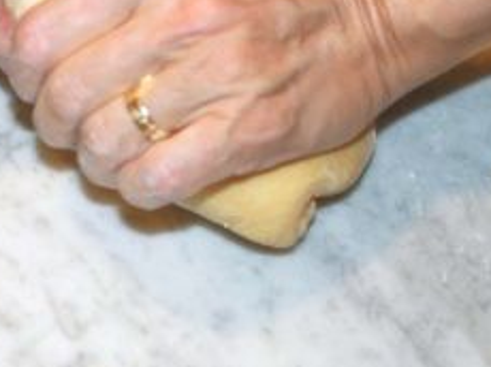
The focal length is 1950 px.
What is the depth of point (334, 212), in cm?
68.9
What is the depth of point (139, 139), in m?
0.64
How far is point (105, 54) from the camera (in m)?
0.63
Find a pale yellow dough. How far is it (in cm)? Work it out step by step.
Pixel: (270, 188)
Endpoints: (5, 1), (312, 210)
Size in pixels = sqrt((312 - 5)**2 + (210 - 1)**2) = 371 px
Actual size ~ 12.5 cm
Distance = focal length * actual size / size in pixels = 1950 * 12.5 / 371 = 65.7 cm
